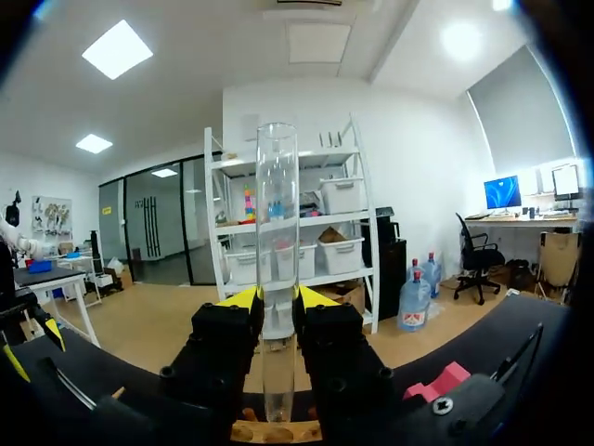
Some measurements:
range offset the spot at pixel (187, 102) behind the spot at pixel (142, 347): 0.90 metres.
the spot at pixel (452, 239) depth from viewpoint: 1.72 metres.
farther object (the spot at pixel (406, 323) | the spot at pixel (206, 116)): The spot at pixel (206, 116).
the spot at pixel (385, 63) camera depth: 1.31 metres.
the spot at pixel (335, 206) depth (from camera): 1.29 metres.
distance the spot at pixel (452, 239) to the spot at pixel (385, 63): 2.12 metres.
